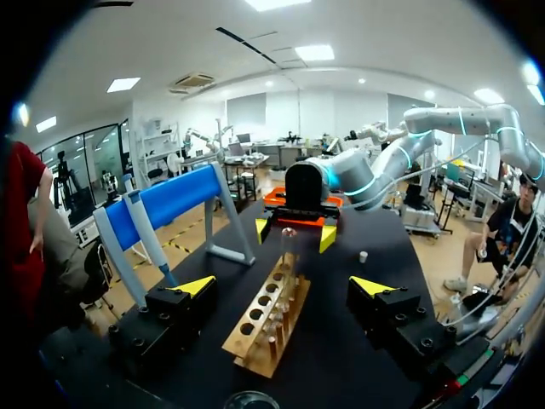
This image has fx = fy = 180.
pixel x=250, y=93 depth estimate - 473 centimetres
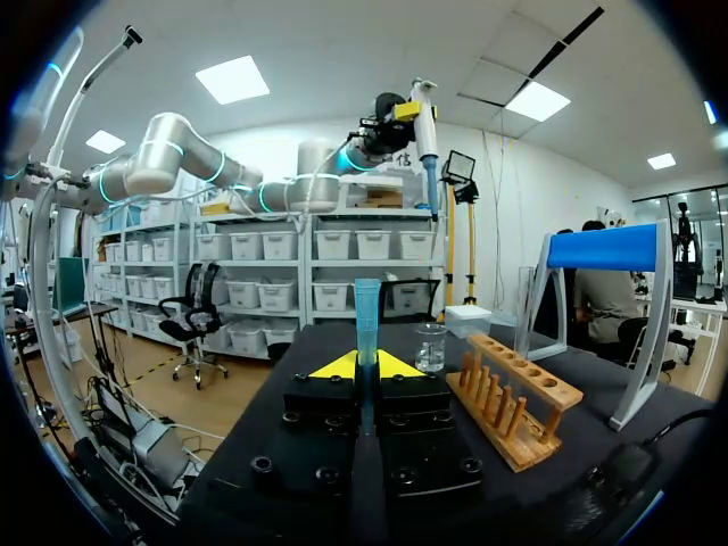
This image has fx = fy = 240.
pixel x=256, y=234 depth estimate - 188 centimetres
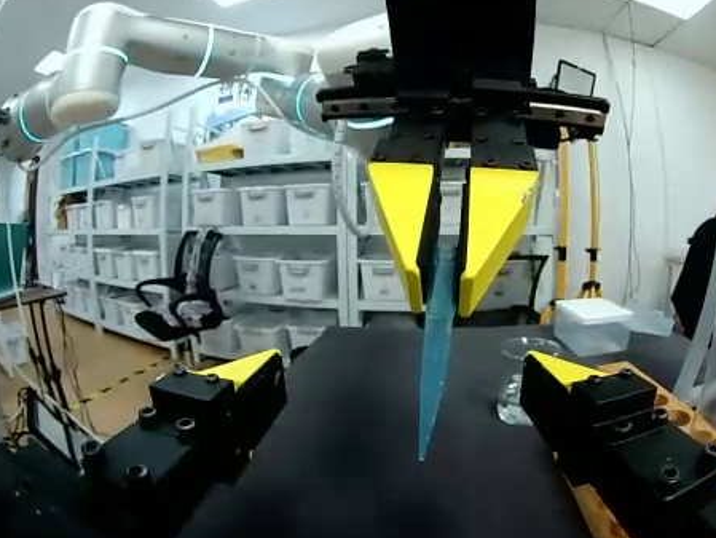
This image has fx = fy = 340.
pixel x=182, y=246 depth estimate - 197 centimetres
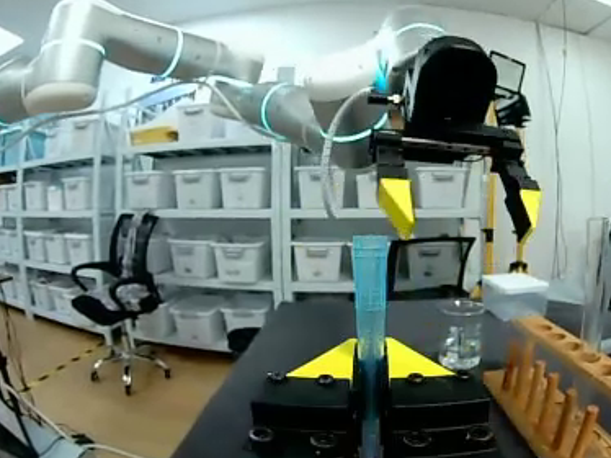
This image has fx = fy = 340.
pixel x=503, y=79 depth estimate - 154 centimetres
